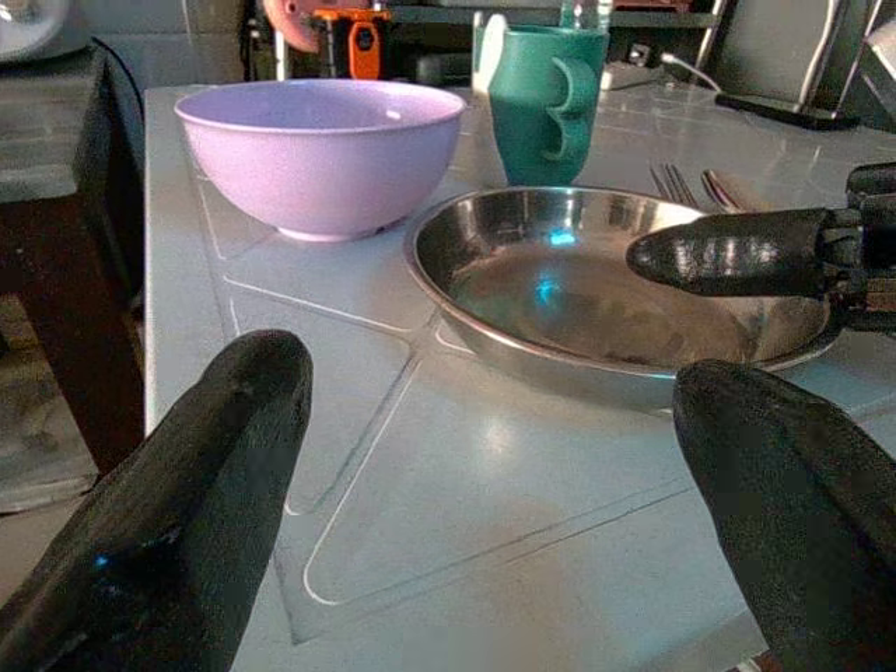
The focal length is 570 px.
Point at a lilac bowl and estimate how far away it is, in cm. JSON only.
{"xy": [328, 160], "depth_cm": 23.5}
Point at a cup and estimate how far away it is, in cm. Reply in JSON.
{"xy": [536, 73], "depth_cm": 31.0}
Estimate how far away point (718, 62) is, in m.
0.918
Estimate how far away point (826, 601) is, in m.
0.064
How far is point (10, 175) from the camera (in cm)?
36.3
